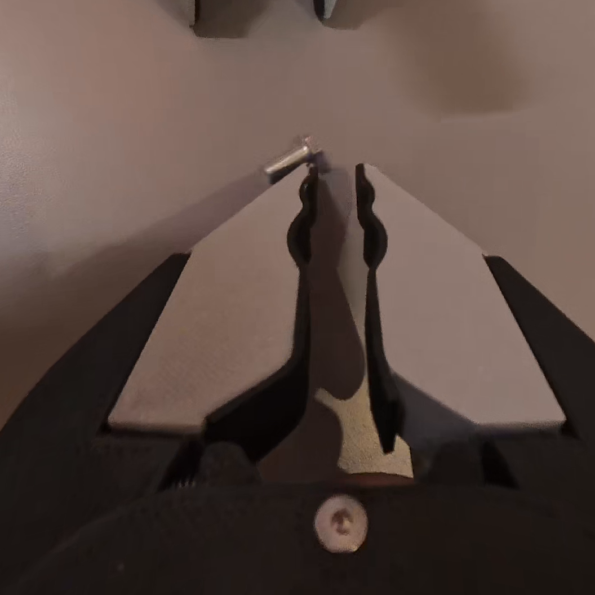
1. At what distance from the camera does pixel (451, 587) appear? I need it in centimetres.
5.0 cm.
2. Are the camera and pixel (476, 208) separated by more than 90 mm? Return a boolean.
True
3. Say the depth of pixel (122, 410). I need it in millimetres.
72 mm.
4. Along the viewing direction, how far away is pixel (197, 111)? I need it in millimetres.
148 mm.
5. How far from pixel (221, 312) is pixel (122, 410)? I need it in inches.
0.8 in.
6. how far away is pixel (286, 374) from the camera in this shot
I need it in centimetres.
7.4 cm.
